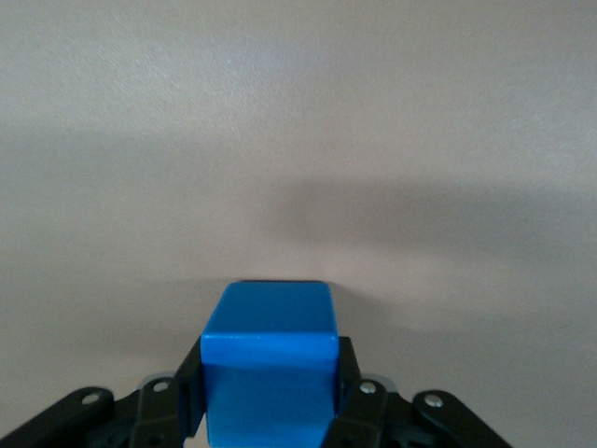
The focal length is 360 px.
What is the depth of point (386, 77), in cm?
14.0
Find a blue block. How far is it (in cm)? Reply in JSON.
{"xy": [270, 345], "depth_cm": 12.0}
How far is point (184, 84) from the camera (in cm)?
14.6
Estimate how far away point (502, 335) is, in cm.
16.2
